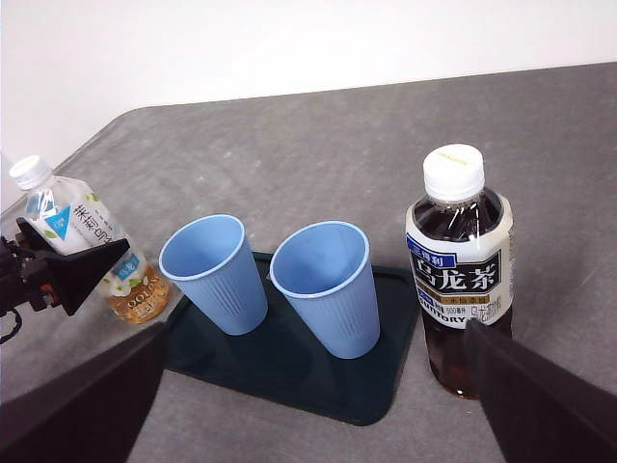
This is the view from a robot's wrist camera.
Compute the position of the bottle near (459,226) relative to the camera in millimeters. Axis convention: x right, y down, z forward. 76, -2, 231
